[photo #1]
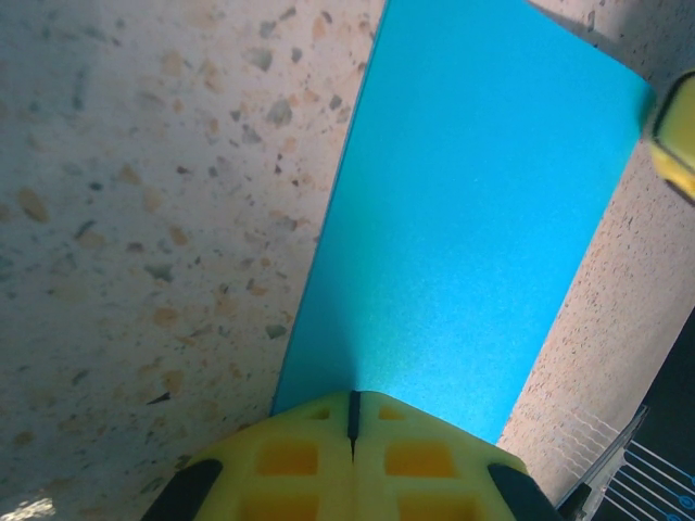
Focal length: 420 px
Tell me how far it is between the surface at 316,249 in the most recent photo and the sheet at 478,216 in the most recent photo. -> Roughly 43 mm in a straight line.
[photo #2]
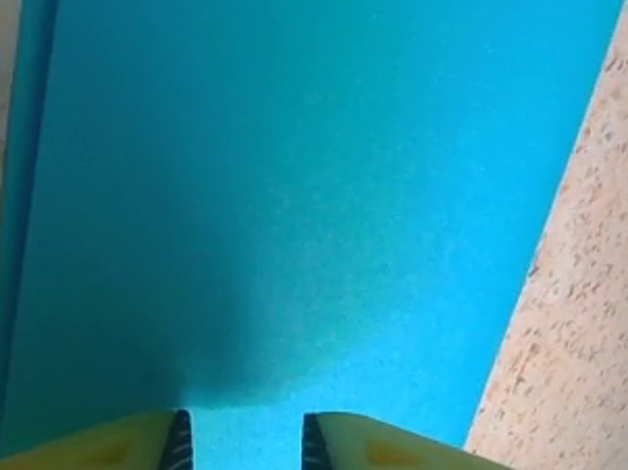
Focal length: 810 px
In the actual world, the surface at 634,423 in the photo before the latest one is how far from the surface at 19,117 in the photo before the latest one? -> Best guess: 708 mm.
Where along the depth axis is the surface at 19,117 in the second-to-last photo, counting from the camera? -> Roughly 39 mm.
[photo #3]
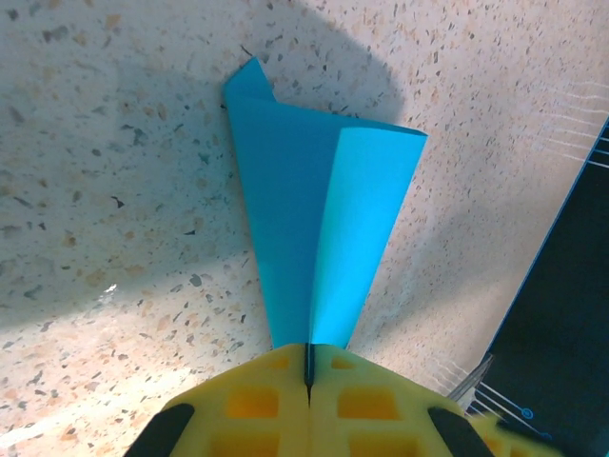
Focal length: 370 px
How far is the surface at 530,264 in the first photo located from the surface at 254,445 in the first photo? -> I get 92 mm.
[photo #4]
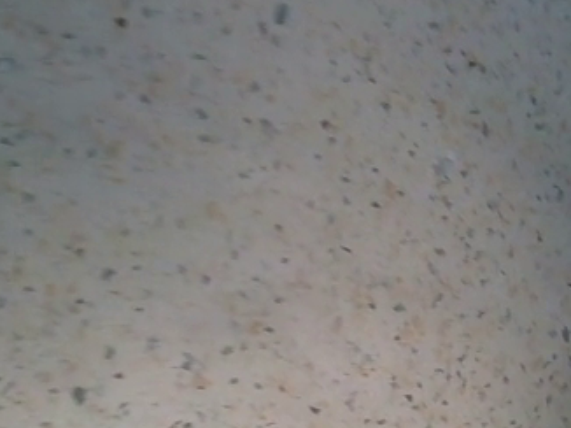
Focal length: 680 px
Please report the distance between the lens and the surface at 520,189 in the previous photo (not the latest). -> Approximately 324 mm.
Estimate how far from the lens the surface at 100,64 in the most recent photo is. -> About 156 mm from the camera.
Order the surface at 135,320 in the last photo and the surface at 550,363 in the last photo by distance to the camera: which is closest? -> That would be the surface at 135,320 in the last photo.
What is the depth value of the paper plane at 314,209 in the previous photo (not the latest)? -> I'd say 91 mm.
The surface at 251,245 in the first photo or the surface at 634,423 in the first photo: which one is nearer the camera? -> The surface at 251,245 in the first photo is nearer.
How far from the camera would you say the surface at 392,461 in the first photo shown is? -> About 68 mm from the camera.
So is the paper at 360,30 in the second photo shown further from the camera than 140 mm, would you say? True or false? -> False
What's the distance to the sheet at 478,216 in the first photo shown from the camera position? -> Roughly 95 mm.
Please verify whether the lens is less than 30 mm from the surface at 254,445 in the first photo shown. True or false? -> False
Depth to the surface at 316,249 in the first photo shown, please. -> 70 mm from the camera.
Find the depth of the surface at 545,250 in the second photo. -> 172 mm from the camera.
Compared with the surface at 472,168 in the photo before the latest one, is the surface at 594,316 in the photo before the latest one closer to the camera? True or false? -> False
